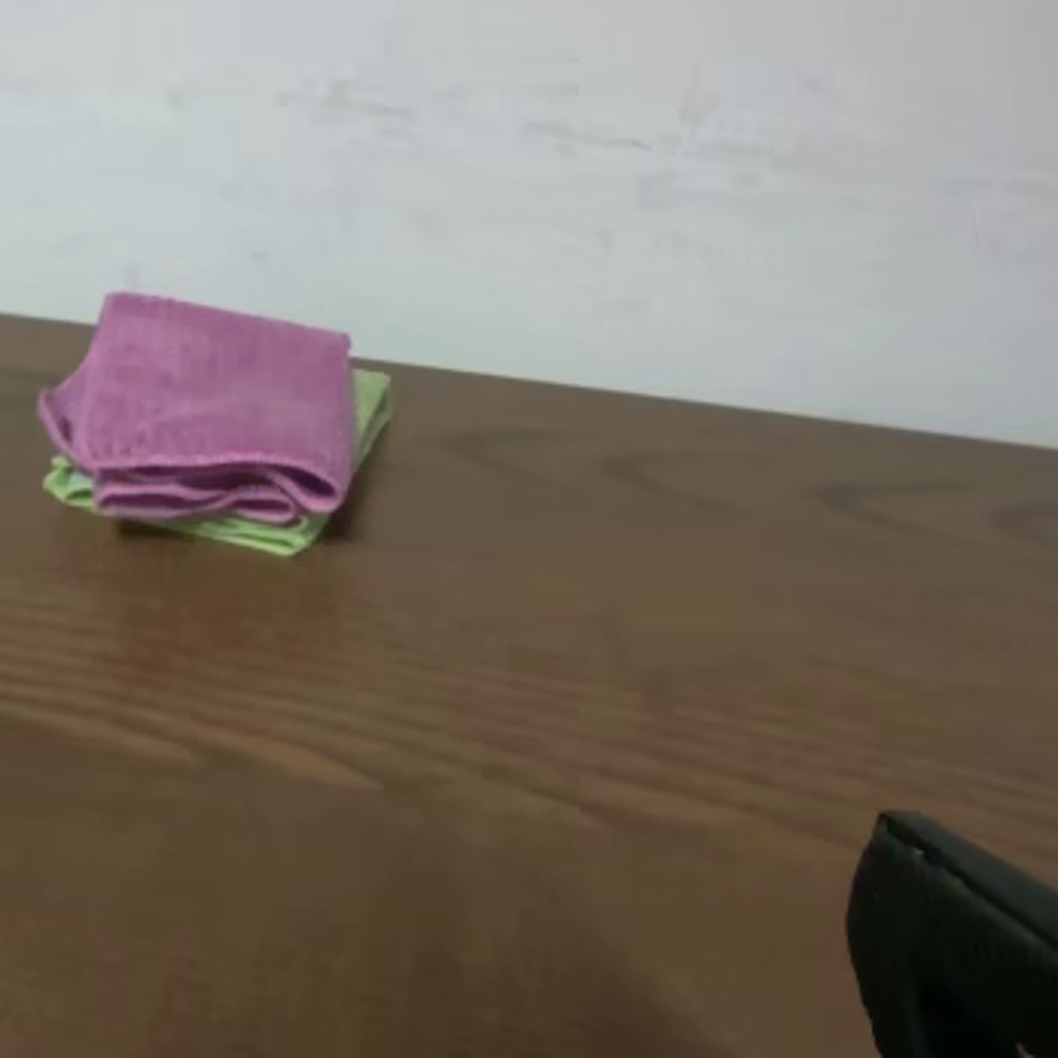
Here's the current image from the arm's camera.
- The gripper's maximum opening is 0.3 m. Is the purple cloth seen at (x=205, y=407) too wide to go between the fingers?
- nope
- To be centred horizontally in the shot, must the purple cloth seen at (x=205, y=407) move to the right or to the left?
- right
